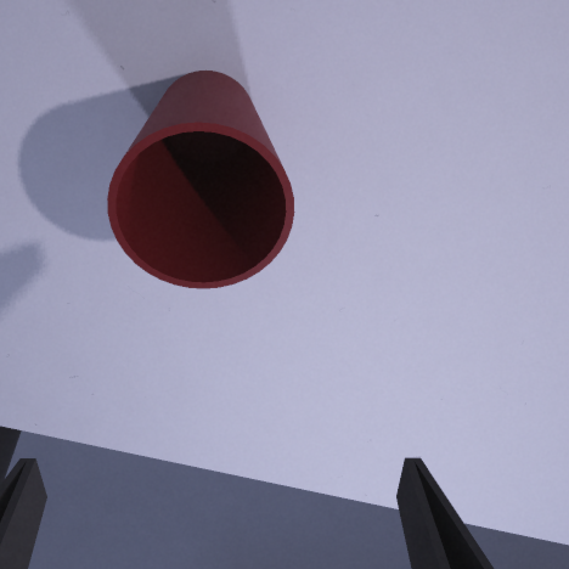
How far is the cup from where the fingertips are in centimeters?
~18.2 centimetres
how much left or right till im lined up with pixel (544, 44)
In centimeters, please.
right: 14.0 centimetres
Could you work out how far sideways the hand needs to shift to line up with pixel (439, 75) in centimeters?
right: 9.5 centimetres
